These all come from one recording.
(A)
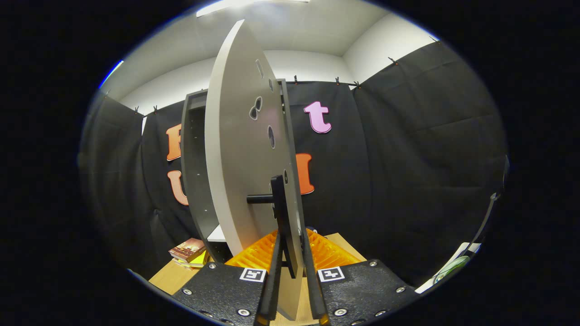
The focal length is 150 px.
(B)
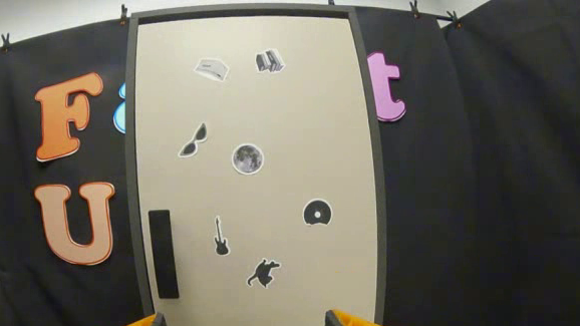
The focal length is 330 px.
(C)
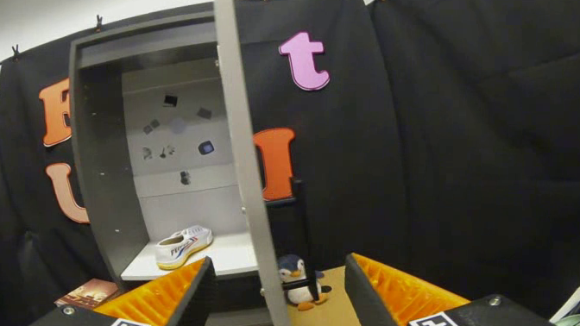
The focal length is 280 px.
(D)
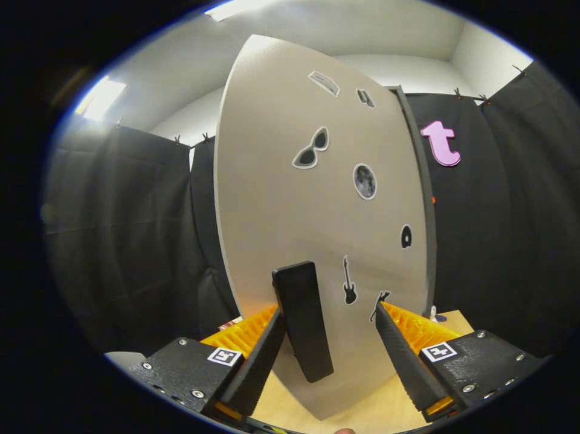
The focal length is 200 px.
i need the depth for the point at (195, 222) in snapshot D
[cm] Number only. 116.1
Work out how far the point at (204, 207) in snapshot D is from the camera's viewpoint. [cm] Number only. 115.4
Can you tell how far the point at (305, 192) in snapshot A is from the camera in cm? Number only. 97.1
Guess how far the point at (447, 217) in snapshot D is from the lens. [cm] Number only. 67.2
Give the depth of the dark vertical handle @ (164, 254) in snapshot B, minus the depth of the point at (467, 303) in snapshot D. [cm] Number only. -19.4
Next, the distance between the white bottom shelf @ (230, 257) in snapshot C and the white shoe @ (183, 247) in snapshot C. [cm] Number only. 11.6
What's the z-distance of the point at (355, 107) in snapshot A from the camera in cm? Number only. 100.1
